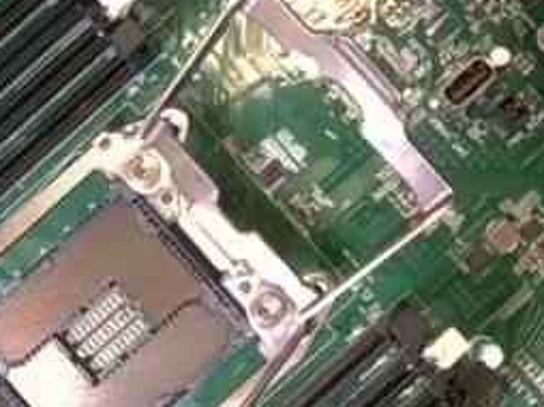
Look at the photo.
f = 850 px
(1) Before I pick it up, is the CPU socket at x=99, y=335 wider than 84 mm?
[a] No
[b] Yes
Solution: [a] No
(2) What depth does the camera see the CPU socket at x=99, y=335 at?
[a] 214 mm
[b] 123 mm
Solution: [a] 214 mm
